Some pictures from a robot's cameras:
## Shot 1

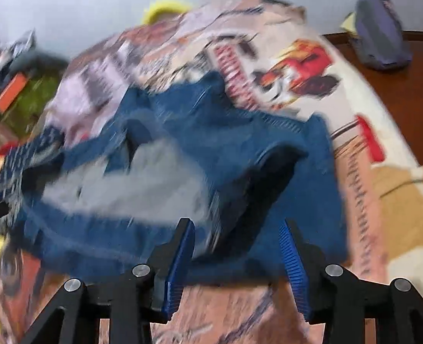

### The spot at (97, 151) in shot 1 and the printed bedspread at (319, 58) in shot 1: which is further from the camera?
printed bedspread at (319, 58) in shot 1

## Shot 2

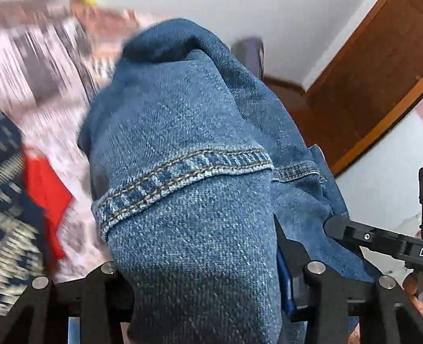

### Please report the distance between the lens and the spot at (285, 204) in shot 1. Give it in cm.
20.7

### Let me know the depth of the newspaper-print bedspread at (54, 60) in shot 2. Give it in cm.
37.4

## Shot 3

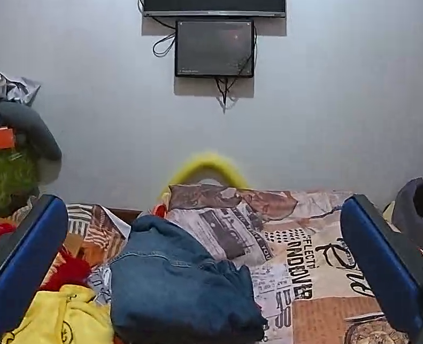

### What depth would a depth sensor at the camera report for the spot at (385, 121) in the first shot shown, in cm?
29.4

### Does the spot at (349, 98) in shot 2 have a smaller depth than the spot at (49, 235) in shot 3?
no

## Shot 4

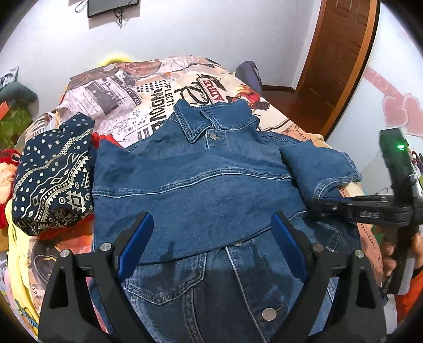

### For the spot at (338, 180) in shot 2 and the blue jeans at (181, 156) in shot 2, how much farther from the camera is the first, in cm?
119.4

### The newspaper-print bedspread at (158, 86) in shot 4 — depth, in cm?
49.9

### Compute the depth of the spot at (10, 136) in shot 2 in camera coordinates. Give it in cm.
24.2

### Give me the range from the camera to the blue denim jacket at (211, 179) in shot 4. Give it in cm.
23.7

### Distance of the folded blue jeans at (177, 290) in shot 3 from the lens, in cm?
47.8

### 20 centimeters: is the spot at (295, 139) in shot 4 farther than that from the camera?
yes

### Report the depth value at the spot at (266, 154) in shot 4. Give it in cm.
32.4

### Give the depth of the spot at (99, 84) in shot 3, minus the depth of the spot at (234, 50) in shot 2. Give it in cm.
25.8

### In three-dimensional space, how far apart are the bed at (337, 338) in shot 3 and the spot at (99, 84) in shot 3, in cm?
163.2

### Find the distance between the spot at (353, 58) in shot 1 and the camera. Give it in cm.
104.4

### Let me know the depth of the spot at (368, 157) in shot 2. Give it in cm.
111.1

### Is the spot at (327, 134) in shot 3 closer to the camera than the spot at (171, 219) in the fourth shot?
no

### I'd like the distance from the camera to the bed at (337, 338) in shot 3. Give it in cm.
48.3

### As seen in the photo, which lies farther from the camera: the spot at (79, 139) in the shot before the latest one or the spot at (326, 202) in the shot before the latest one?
spot at (79, 139) in the shot before the latest one

